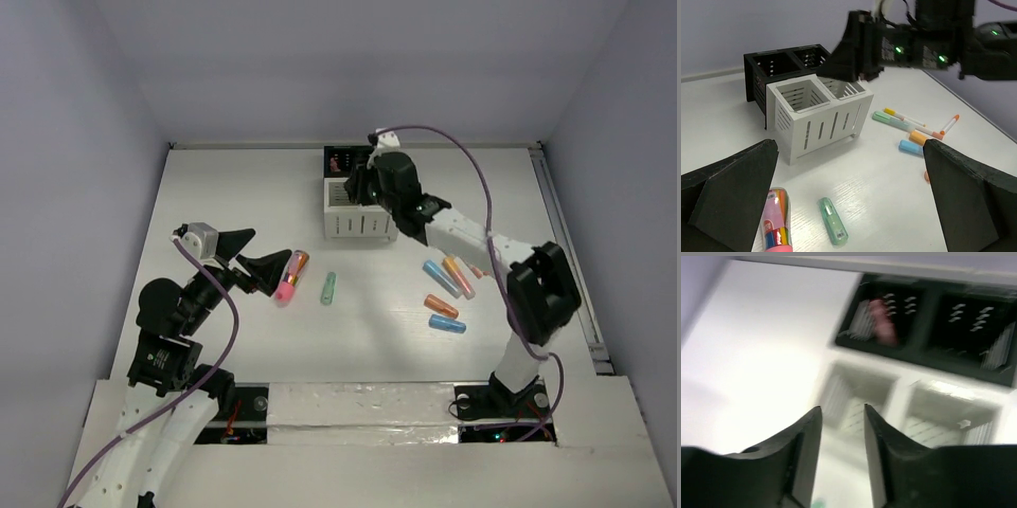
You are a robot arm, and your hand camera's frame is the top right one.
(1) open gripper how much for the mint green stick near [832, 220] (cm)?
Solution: 2.8 centimeters
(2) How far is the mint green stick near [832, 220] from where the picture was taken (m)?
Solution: 0.429 meters
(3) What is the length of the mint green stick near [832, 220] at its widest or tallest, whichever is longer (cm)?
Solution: 8.7 centimeters
